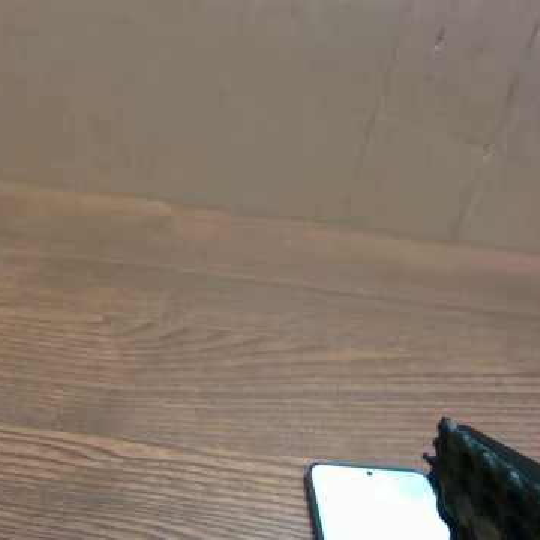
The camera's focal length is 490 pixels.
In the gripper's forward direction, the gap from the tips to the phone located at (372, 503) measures 11.8 centimeters.
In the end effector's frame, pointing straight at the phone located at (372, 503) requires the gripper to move down.
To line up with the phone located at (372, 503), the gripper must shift right.
